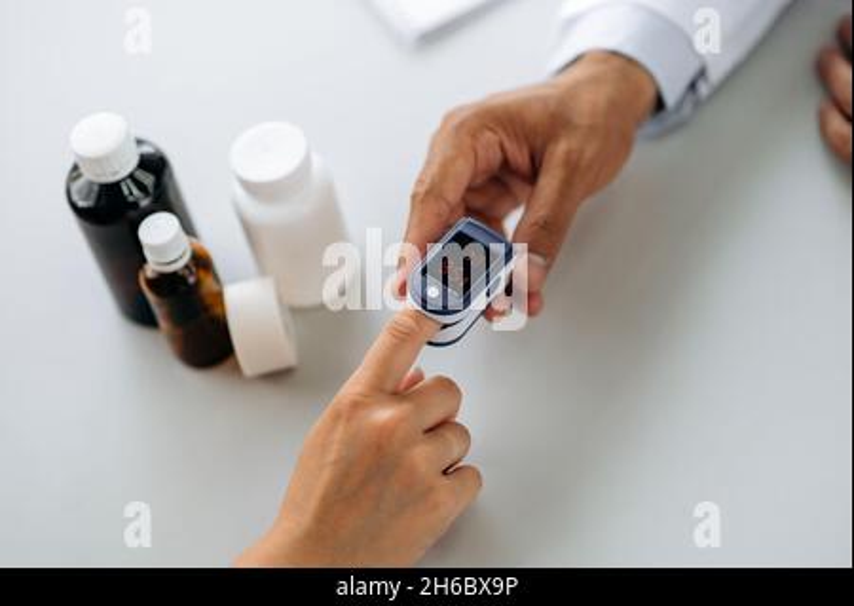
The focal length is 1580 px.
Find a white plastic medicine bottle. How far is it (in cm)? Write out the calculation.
Pixel: (287, 209)
Opposite edges: (262, 124), (314, 304)
Span in the image = sqrt((314 - 262)^2 + (304 - 124)^2) = 187 px
True span: about 10.6 cm
Distance = focal length * true span / span in the image = 1580 * 10.6 / 187 = 89.6 cm
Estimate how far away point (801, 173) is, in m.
0.989
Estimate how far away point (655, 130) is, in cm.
101.0
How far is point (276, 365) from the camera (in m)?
0.915
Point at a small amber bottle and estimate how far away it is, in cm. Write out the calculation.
Pixel: (185, 293)
Opposite edges: (154, 215), (211, 365)
Span in the image = sqrt((211 - 154)^2 + (365 - 215)^2) = 160 px
True span: about 9.0 cm
Distance = focal length * true span / span in the image = 1580 * 9.0 / 160 = 88.9 cm
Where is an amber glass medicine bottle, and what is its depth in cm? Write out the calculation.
Pixel: (120, 202)
Opposite edges: (107, 113), (137, 321)
Span in the image = sqrt((137 - 107)^2 + (321 - 113)^2) = 210 px
True span: about 11.5 cm
Distance = focal length * true span / span in the image = 1580 * 11.5 / 210 = 86.5 cm
